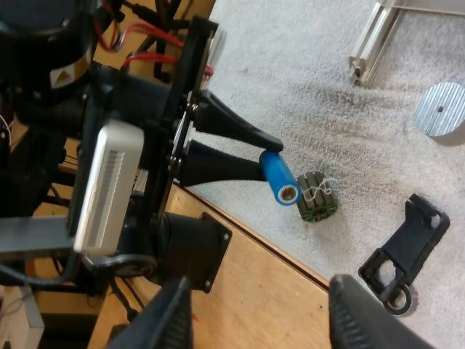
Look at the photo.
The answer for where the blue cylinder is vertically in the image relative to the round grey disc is down.
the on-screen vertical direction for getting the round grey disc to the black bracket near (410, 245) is down
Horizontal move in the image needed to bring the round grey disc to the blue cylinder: left.
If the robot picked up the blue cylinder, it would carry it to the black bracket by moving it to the right in the frame.
